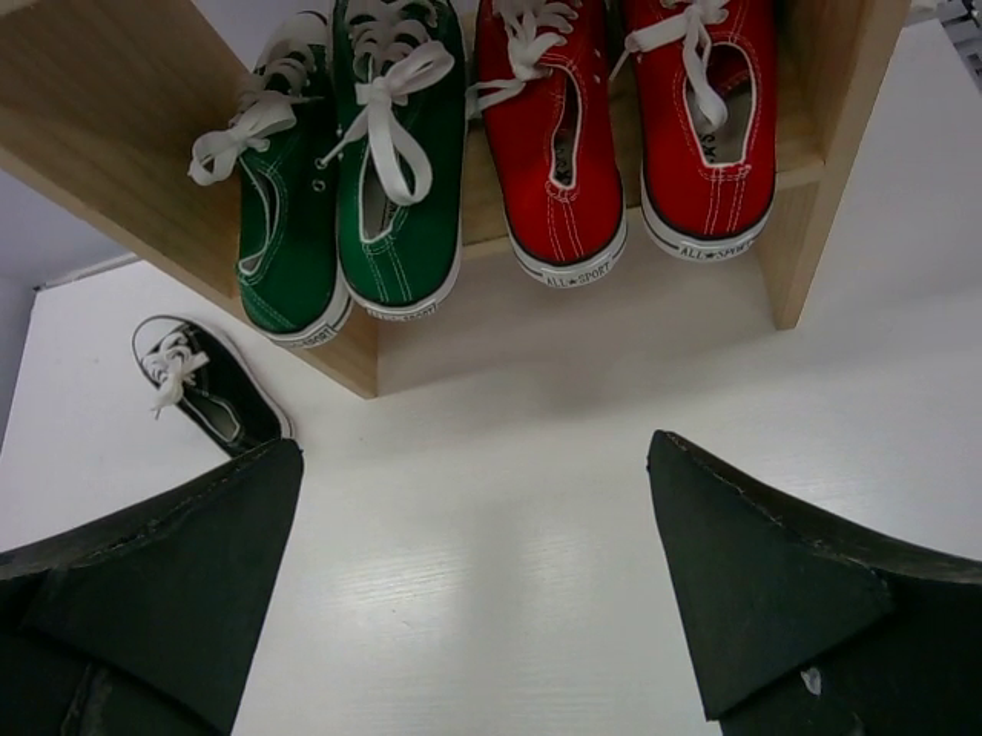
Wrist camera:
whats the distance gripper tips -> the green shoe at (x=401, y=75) 0.230 metres
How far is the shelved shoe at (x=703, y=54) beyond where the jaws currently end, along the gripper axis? 0.216 metres
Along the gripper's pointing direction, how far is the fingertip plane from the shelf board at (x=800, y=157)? 0.209 metres
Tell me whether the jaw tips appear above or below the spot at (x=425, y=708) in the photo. above
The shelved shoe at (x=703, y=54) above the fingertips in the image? yes
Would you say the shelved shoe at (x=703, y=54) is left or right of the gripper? right
